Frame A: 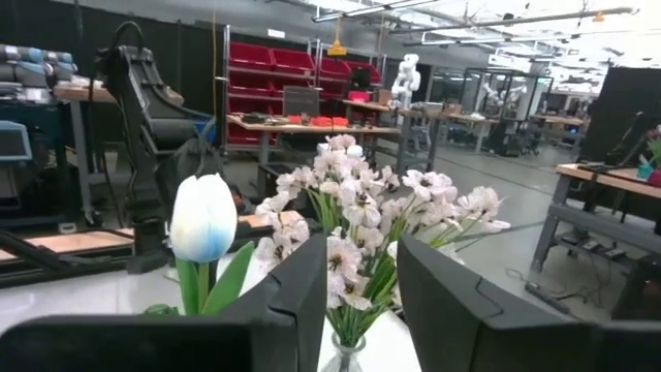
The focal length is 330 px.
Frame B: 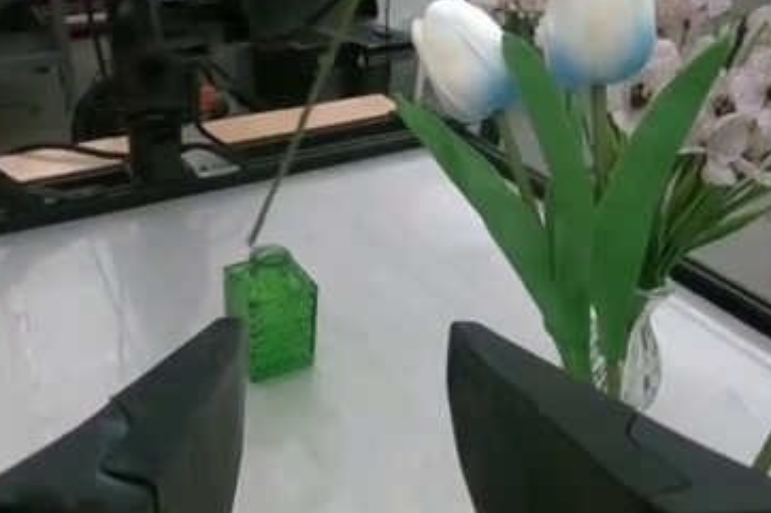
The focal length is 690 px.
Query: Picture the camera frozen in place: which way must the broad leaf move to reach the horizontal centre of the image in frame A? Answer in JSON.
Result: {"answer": "right"}
